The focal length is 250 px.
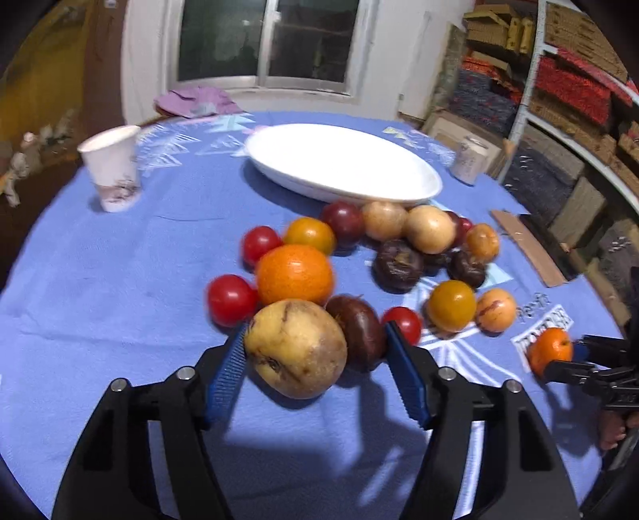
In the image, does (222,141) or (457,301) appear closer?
(457,301)

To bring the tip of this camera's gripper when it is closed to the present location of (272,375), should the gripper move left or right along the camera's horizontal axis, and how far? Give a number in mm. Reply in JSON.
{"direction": "left", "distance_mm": 18}

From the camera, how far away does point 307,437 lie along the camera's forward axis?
10.1 centimetres

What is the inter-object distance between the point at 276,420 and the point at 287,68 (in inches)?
62.02

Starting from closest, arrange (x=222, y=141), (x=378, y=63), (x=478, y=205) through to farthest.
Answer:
(x=478, y=205), (x=222, y=141), (x=378, y=63)

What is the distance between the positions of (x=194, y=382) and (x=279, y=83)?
1.541 m

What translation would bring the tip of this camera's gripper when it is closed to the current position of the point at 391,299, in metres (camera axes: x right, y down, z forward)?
(0.056, -0.008, 0.045)

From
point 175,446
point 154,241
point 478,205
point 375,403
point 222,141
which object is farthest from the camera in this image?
point 222,141

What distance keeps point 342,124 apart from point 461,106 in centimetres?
133.2

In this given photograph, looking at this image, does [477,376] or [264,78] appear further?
[264,78]

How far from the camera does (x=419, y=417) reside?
0.206 feet

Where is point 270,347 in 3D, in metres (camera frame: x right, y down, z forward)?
(-0.018, 0.033, 0.092)

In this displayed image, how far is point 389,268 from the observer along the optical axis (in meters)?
0.173

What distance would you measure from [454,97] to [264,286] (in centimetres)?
185.5

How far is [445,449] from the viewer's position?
0.041m

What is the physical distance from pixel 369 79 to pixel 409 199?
1.421 metres

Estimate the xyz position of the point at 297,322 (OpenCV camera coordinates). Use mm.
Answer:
(-7, 23, 94)

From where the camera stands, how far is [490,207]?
1.124ft

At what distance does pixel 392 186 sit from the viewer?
0.295 metres

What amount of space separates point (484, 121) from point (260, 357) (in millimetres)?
1681

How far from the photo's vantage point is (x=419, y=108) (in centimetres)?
130.7

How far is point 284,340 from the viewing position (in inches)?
3.56

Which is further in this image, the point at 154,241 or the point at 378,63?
the point at 378,63

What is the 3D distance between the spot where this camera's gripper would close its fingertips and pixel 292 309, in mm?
37

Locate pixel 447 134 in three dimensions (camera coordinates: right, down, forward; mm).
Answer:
(810, -789, 1196)

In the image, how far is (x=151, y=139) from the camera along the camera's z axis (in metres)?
0.364

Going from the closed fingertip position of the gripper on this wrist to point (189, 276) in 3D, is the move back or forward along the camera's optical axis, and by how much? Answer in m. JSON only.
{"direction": "forward", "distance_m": 0.031}
